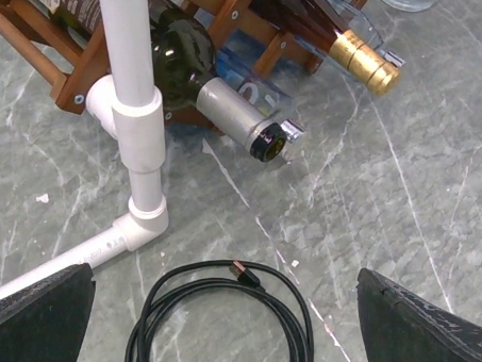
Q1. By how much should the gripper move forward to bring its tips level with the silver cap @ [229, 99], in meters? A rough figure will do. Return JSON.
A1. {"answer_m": 0.20}

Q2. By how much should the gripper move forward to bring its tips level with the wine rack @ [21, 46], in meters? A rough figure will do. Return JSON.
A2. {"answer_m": 0.24}

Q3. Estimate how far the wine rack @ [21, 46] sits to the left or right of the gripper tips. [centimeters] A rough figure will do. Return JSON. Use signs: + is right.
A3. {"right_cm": -16}

